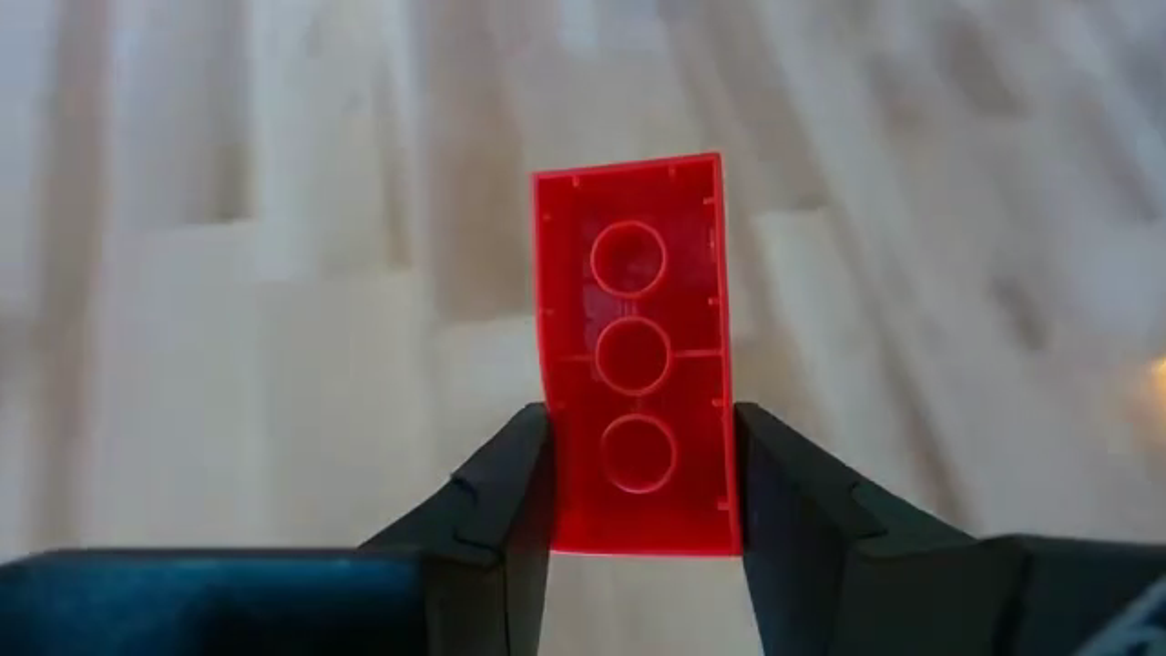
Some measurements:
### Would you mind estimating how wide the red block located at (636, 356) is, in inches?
Around 1.2 inches

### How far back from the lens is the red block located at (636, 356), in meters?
Around 0.099 meters

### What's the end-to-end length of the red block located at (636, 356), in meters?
Around 0.065 meters

